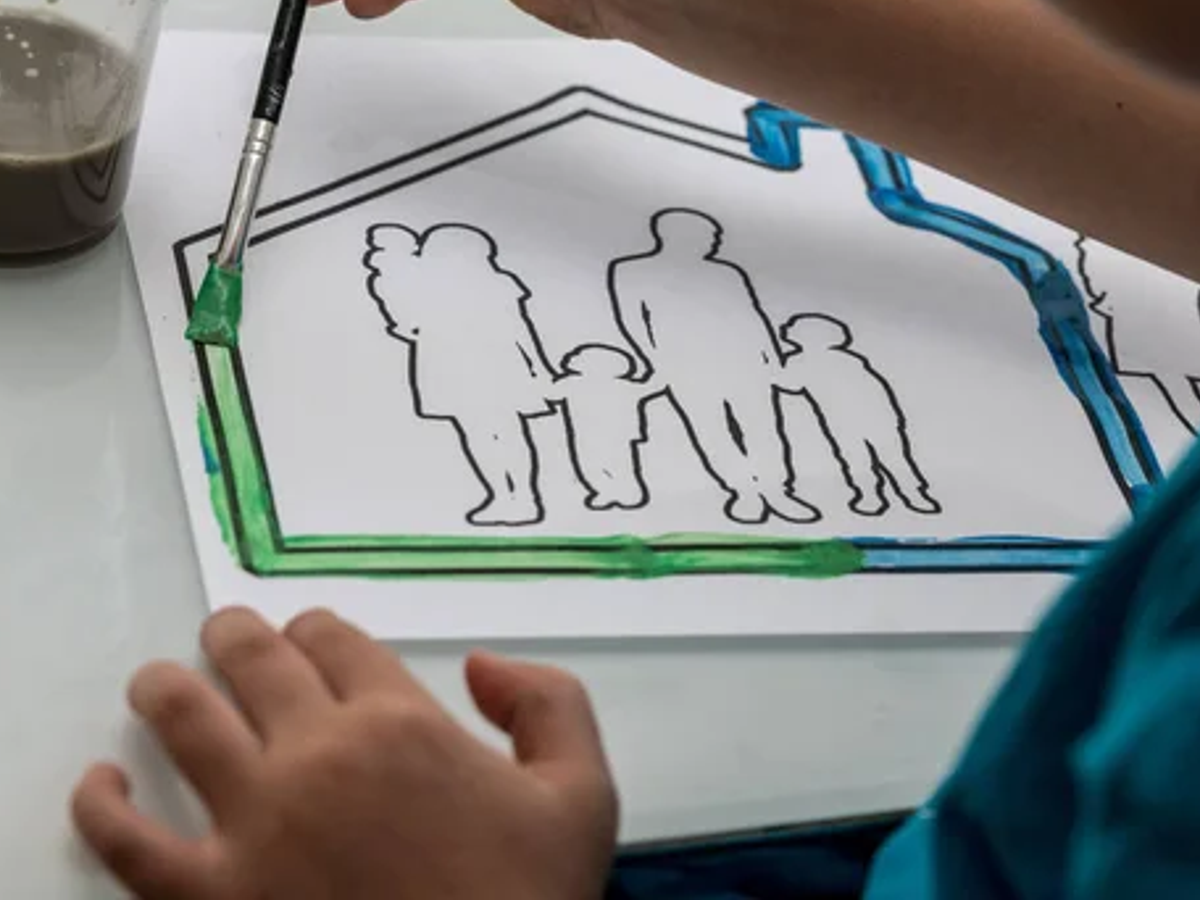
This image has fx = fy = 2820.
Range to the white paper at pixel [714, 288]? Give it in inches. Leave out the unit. 23.9
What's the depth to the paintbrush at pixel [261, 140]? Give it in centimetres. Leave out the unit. 58.3
